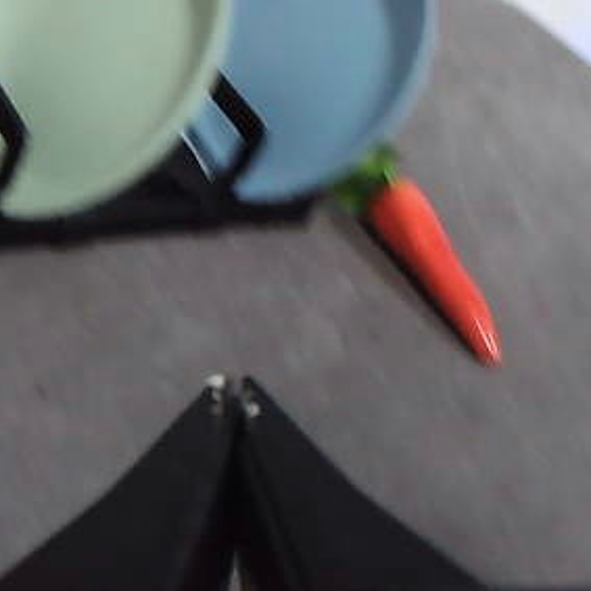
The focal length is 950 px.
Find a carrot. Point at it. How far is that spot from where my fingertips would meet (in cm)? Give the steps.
Where the fingertips would meet: at (232, 409), depth ≈ 13.3 cm
Carrot: at (399, 211), depth ≈ 64.5 cm
Ahead = object depth - fingertip depth = 64.5 - 13.3 = 51.2 cm
Right of the fingertips ≈ 11.4 cm
Down from the fingertips ≈ -3.1 cm
Total distance = √(ahead² + right² + down²) = √(51.2² + 11.4² + (-3.1)²) = 52.5 cm
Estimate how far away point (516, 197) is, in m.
0.779
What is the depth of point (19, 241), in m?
0.517
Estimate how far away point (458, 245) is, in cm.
68.8
